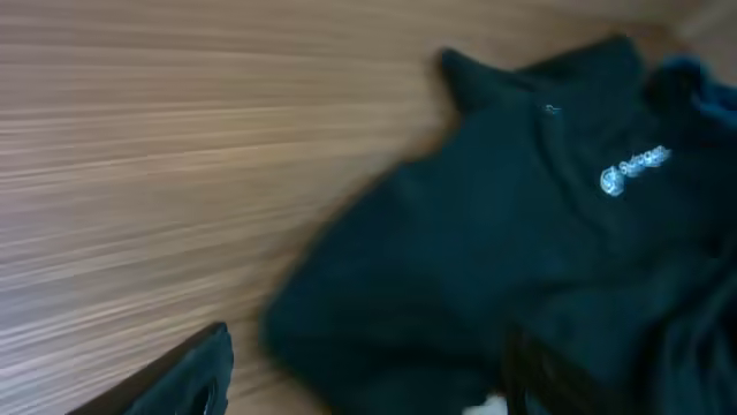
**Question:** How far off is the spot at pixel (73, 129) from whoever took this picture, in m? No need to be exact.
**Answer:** ~0.17 m

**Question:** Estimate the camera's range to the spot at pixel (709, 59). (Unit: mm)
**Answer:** ~629 mm

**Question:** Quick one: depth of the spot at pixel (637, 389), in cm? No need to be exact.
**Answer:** ~23 cm

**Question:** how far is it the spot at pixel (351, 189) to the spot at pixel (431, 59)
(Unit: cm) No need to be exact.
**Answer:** ~16 cm

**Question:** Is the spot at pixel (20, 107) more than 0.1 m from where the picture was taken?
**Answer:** yes

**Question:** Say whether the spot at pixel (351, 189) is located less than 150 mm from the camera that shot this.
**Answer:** no

